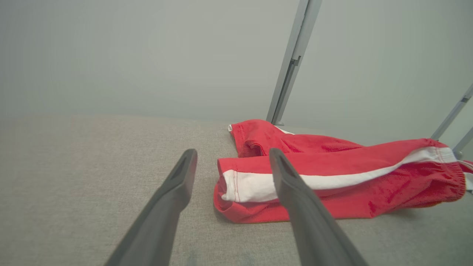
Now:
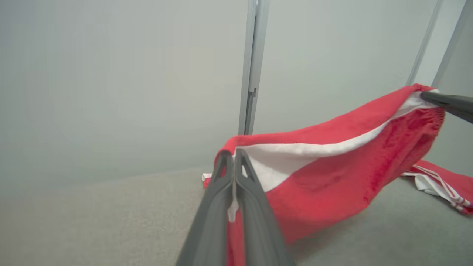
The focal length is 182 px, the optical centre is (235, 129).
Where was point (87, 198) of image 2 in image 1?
[124, 123]
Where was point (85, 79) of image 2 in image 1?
[133, 18]
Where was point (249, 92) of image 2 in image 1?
[292, 60]
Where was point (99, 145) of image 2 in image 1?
[138, 87]
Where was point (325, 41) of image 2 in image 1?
[389, 15]
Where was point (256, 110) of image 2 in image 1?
[295, 82]
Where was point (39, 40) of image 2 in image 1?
out of view
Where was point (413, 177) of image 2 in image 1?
[462, 176]
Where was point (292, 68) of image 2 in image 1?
[344, 41]
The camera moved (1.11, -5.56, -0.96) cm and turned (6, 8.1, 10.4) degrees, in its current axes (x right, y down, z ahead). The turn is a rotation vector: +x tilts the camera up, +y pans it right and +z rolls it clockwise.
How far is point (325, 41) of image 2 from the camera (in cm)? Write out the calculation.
Same point in image 1: (389, 15)
Lens distortion: too large to triangulate
Depth: about 70.3 cm
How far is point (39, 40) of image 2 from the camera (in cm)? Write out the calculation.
Same point in image 1: out of view, so can't triangulate
Depth: about 38.1 cm
